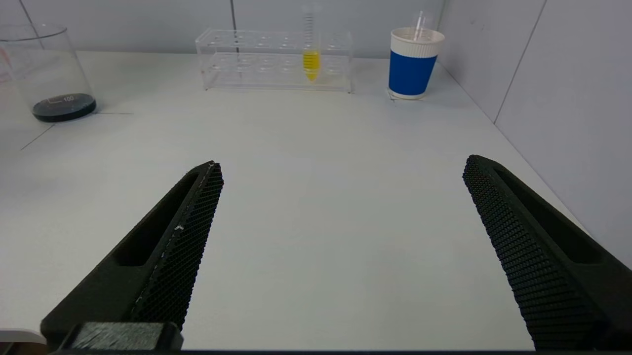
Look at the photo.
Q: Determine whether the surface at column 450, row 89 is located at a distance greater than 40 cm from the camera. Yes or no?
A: Yes.
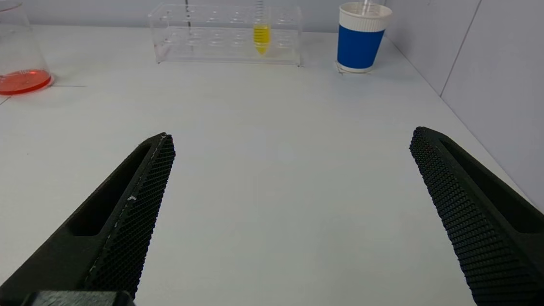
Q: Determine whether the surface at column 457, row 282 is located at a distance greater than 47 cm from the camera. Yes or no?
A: No.
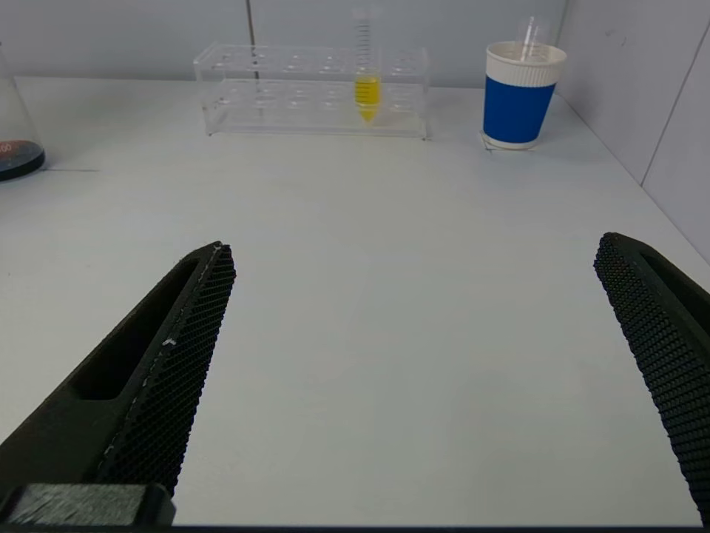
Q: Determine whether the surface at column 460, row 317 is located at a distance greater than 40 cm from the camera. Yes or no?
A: No.
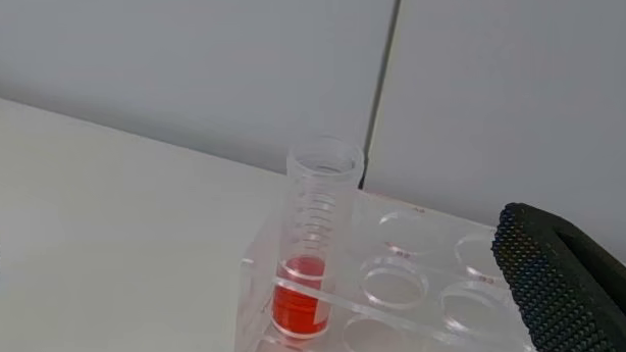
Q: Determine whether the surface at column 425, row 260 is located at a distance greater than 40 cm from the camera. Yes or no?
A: No.
